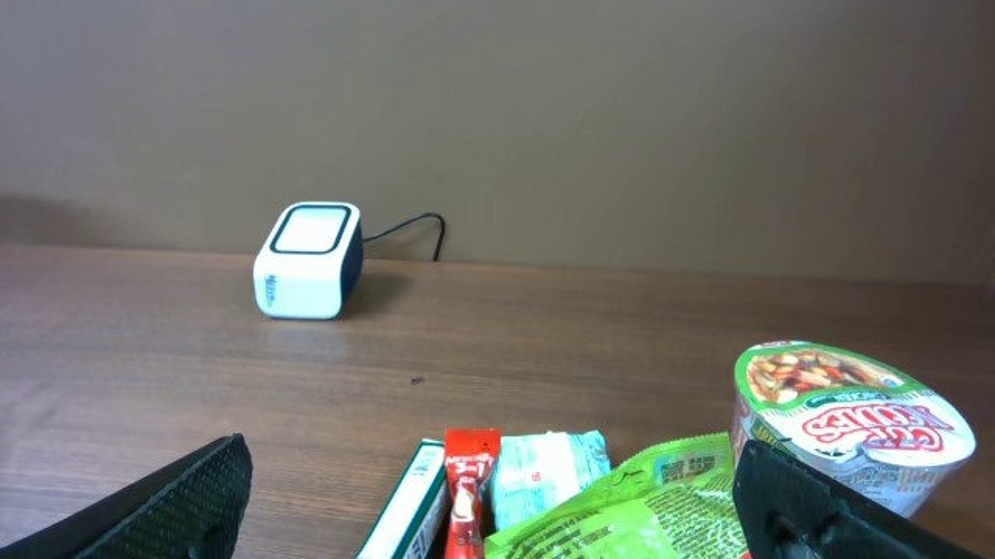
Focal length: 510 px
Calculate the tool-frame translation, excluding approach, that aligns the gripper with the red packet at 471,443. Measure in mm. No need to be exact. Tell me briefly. Shift 13 millimeters to the left and 144 millimeters down.
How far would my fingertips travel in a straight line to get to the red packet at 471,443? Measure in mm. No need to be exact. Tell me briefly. The gap is 216 millimeters.
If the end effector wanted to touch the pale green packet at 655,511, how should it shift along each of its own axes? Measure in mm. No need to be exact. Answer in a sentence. Go 74 millimeters to the right, 123 millimeters down and 94 millimeters forward.
